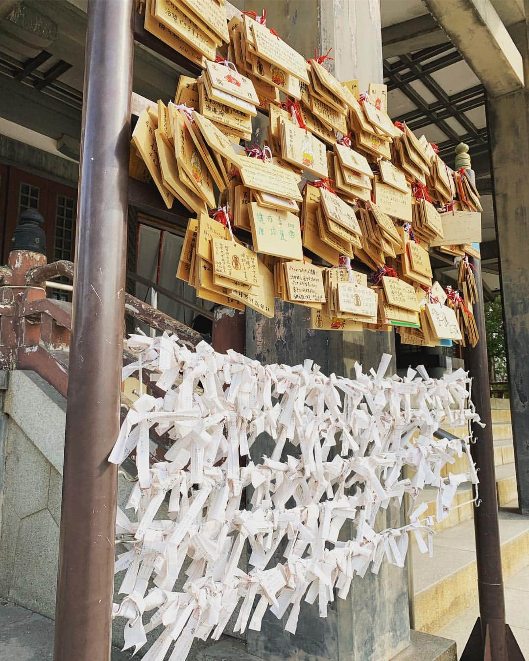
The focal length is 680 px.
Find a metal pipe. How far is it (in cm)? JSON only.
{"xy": [487, 492], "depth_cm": 245.4}
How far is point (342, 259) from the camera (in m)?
2.098
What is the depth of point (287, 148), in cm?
194.8
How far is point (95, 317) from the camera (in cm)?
164.1
